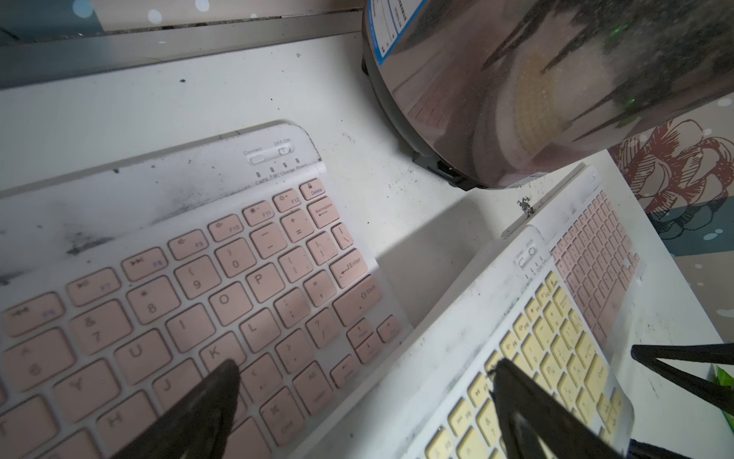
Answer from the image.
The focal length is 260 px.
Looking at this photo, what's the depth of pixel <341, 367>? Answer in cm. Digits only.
13
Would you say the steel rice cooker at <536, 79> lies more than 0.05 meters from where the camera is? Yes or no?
yes
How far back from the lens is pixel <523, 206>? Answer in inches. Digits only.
10
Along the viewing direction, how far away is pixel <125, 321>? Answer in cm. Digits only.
10
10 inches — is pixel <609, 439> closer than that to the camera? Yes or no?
yes
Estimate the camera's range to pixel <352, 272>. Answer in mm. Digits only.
149
